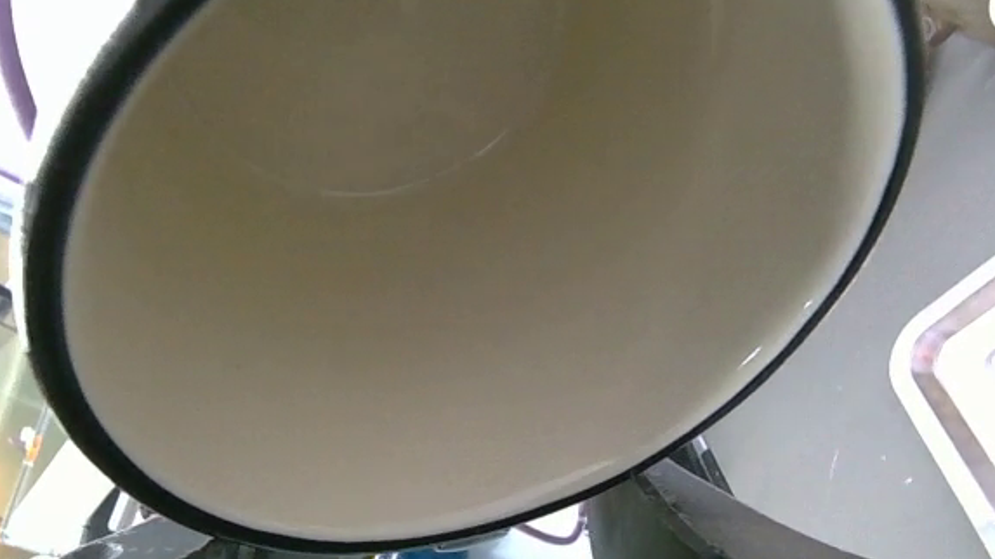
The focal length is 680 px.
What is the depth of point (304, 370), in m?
0.092
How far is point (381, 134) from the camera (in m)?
0.112
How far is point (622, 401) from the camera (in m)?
0.096
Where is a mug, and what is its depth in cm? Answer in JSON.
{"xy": [433, 209], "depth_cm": 11.5}
